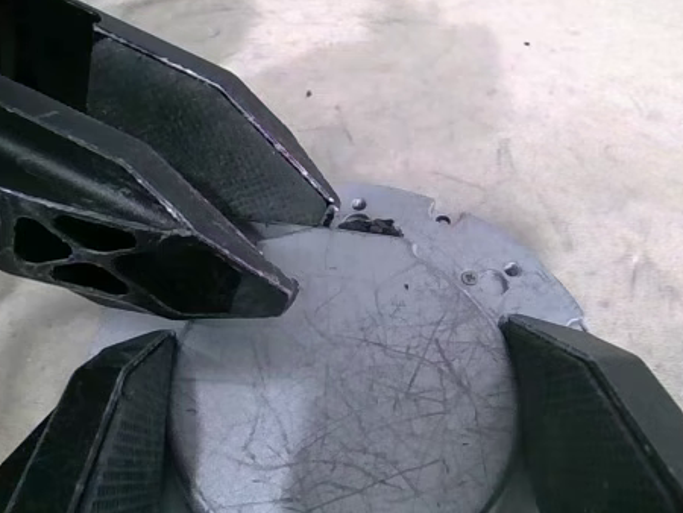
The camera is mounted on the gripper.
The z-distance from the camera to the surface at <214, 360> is 97 mm.
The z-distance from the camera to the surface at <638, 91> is 179 mm.
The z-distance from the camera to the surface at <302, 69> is 183 mm.
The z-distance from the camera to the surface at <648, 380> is 77 mm.
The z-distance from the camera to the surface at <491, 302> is 110 mm.
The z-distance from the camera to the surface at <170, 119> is 107 mm.
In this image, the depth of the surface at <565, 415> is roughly 83 mm.
